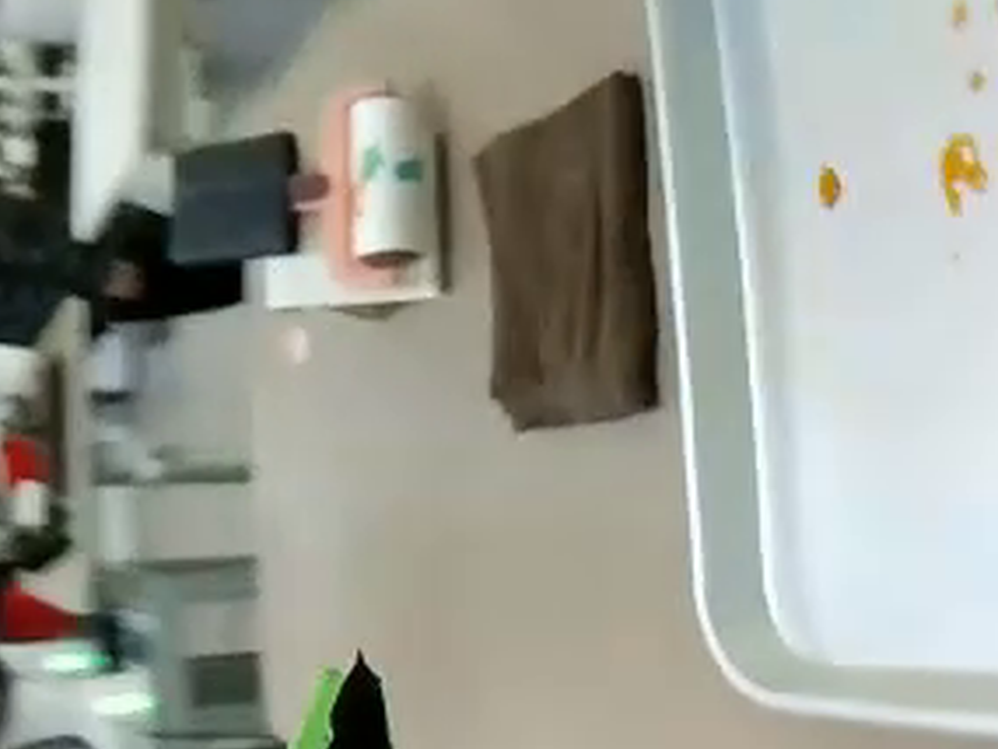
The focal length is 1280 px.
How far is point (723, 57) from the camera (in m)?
0.538
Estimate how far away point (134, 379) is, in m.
4.331
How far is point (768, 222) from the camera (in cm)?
51.2
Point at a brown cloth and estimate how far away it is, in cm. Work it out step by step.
Pixel: (562, 176)
Opposite edges: (559, 110), (579, 421)
Apparent size = sqrt((579 - 559)**2 + (421 - 110)**2) = 312 px
Actual size ~ 16.0 cm
Distance from the camera = focal length * actual size / apparent size = 1280 * 16.0 / 312 = 65.6 cm
